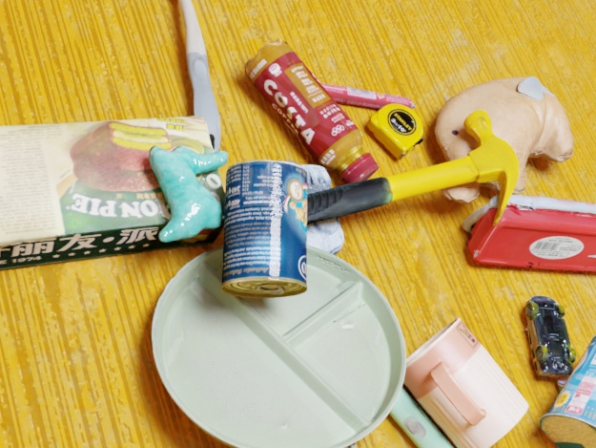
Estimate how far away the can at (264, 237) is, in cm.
78.1
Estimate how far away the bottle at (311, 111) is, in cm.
93.6
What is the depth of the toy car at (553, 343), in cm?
93.1
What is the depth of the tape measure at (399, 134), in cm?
99.5
